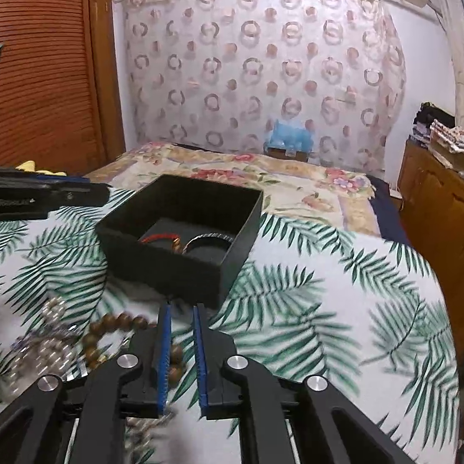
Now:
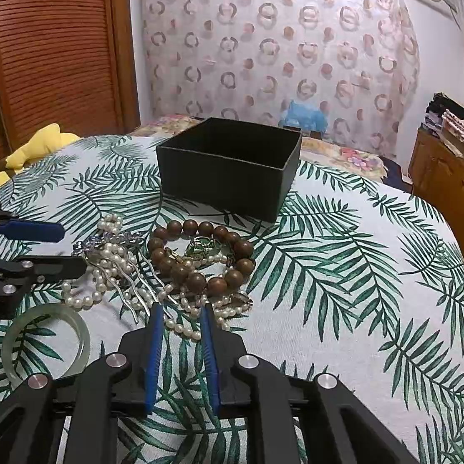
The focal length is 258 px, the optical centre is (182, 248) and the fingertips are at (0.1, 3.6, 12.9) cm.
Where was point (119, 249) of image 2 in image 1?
[56, 344]
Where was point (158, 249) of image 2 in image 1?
[91, 347]
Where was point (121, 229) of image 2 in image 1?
[63, 316]
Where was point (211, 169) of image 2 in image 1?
[146, 256]
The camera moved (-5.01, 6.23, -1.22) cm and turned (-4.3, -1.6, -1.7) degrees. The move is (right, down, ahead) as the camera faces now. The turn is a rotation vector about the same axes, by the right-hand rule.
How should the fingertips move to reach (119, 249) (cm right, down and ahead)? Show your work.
Match in image 1: (56, 344)
Lens distortion: too large to triangulate
Depth ≈ 20.4 cm
Right of the camera = (x − centre x) × depth / focal length = (119 − 182) × 20.4 / 258 = -5.0 cm
Down from the camera = (y − centre y) × depth / focal length = (249 − 248) × 20.4 / 258 = 0.1 cm
Offset = (right, down, depth) − fingertips = (-5.0, 0.1, 20.4) − (0.1, 3.6, 12.9) = (-5.1, -3.5, 7.5) cm
Would the fingertips close on that exact spot? no
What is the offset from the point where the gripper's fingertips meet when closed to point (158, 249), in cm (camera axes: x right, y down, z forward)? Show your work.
Match in image 1: (91, 347)
Lens distortion: too large to triangulate
Depth ≈ 19.9 cm
Right of the camera = (x − centre x) × depth / focal length = (158 − 182) × 19.9 / 258 = -1.9 cm
Down from the camera = (y − centre y) × depth / focal length = (249 − 248) × 19.9 / 258 = 0.1 cm
Offset = (right, down, depth) − fingertips = (-1.9, 0.1, 19.9) − (0.1, 3.6, 12.9) = (-2.0, -3.5, 7.0) cm
Would the fingertips close on that exact spot? no
